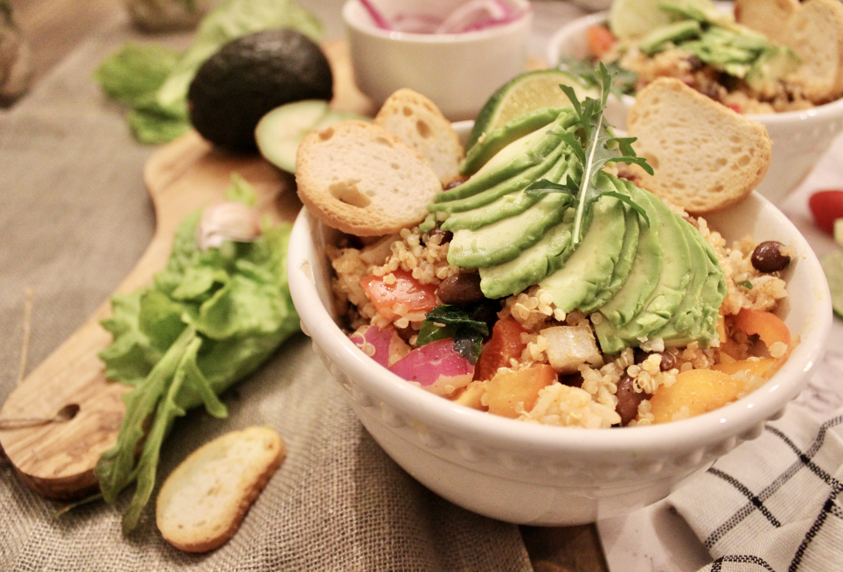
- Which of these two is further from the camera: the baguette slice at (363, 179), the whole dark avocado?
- The whole dark avocado
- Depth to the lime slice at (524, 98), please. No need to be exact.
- 29 cm
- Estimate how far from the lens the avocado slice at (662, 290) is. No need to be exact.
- 23 cm
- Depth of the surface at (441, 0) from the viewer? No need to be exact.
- 50 cm
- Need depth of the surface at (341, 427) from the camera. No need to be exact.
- 30 cm
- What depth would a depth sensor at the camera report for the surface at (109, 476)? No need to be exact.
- 29 cm
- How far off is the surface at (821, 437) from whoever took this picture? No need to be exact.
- 28 cm
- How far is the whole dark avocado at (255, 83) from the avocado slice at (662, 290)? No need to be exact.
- 29 cm
